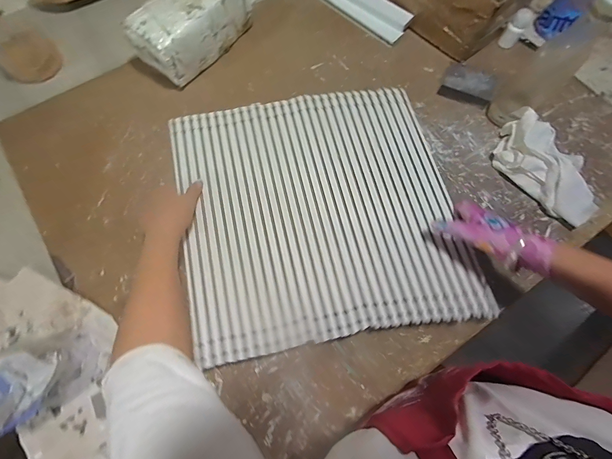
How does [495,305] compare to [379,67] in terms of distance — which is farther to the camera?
[379,67]

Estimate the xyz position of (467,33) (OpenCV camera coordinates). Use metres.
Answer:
(0.325, -0.396, 0.574)

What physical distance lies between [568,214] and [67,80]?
3.377 ft

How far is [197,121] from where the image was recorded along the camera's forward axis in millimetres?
522

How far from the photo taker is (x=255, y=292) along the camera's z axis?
431 mm

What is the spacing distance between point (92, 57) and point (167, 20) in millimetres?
249

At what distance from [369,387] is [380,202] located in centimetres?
29.0

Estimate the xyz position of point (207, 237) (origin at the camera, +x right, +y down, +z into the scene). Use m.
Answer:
(-0.157, 0.012, 0.454)

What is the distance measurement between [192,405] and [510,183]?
60.0 centimetres

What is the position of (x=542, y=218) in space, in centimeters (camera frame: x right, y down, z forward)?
(42.3, -2.0, 50.9)

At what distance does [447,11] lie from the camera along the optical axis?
573 millimetres

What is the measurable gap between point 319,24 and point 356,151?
36.6cm

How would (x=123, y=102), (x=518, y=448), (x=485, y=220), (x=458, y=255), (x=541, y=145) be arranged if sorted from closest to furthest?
(x=518, y=448)
(x=485, y=220)
(x=458, y=255)
(x=541, y=145)
(x=123, y=102)

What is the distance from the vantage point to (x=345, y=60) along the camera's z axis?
631 millimetres

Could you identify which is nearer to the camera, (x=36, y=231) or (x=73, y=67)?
(x=36, y=231)

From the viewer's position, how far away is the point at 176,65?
21.12 inches

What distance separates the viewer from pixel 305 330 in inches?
16.25

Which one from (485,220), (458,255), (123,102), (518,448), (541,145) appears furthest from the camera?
(123,102)

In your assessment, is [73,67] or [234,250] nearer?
[234,250]

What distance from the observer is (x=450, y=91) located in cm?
58.0

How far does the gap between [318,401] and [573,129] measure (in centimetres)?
70.0

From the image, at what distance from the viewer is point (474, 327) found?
0.45m

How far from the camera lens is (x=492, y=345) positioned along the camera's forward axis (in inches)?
49.85
